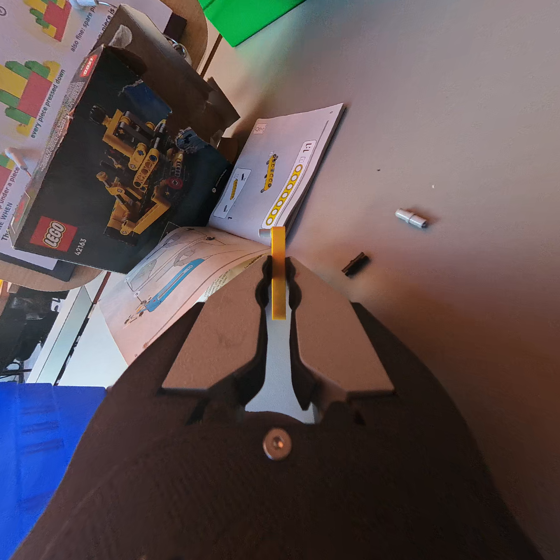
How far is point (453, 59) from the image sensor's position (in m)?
0.139

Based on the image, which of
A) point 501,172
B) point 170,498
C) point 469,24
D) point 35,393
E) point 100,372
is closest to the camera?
point 170,498

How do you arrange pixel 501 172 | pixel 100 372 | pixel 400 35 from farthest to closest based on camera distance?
pixel 100 372, pixel 400 35, pixel 501 172

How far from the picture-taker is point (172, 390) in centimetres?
6.4

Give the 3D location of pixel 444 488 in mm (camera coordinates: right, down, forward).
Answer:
(31, 39, 44)

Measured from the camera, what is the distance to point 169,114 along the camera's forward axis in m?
0.178

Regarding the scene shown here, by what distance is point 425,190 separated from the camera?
0.129 meters

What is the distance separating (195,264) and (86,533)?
0.460 feet

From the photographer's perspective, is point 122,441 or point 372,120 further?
point 372,120

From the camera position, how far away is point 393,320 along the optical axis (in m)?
0.121

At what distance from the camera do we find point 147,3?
8.89 inches

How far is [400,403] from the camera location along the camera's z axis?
0.061 metres

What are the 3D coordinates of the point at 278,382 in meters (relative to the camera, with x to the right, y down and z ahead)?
(-0.001, 0.066, 0.150)

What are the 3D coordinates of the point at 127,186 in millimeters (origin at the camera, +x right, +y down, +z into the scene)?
(-120, -74, 184)

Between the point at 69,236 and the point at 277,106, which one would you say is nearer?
the point at 69,236

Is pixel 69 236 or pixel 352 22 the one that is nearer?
pixel 69 236

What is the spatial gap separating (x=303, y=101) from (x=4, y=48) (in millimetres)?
254

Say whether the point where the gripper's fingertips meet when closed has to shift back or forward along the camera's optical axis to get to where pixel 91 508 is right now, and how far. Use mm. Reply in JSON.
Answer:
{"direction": "back", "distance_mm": 111}

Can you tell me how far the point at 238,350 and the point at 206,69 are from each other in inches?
18.76

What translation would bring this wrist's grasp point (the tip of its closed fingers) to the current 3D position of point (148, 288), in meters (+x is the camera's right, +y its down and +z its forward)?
(-0.095, 0.021, 0.017)

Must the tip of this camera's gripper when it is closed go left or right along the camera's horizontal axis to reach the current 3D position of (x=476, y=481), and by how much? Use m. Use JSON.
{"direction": "right", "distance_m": 0.040}

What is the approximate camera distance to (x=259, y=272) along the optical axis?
0.374ft

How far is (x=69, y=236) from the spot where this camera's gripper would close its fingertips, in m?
0.153

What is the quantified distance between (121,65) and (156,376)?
20.2 centimetres

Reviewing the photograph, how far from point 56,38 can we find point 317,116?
0.242 metres

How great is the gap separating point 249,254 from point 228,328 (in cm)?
9.2

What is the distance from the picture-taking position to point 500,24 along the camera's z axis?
12.8cm
